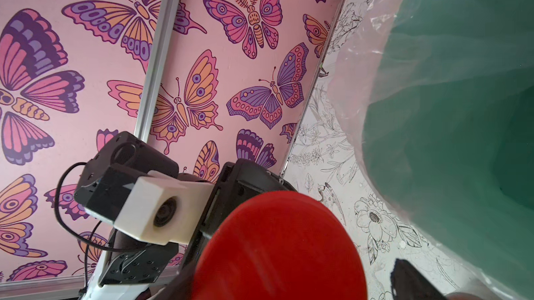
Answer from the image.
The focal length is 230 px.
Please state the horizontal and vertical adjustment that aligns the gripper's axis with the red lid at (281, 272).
0.6 centimetres to the left, 1.7 centimetres up.

